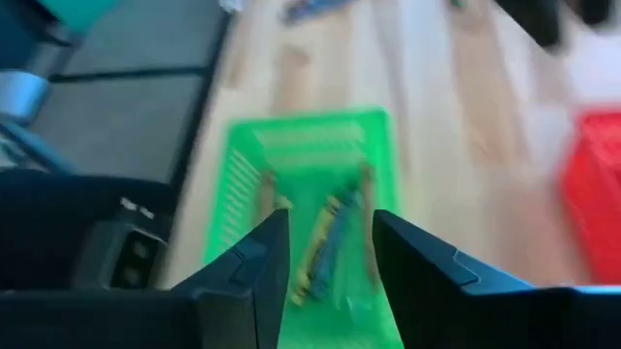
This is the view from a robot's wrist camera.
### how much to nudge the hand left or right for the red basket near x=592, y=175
right: 5.9in

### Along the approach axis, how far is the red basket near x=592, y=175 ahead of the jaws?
approx. 2.7in

